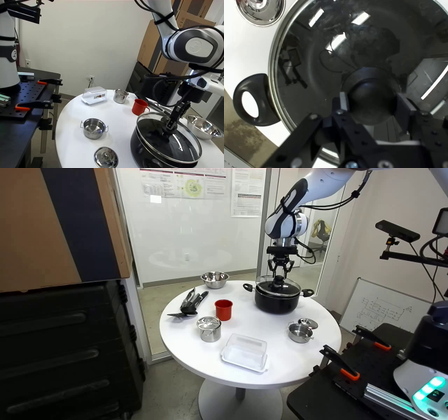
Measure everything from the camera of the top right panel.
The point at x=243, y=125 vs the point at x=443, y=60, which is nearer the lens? the point at x=443, y=60
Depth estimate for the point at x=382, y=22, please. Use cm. 20.3 centimeters
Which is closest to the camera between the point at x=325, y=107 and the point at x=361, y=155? the point at x=361, y=155
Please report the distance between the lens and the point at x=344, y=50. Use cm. 21.7 centimeters
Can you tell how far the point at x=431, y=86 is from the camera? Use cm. 21.0 centimeters
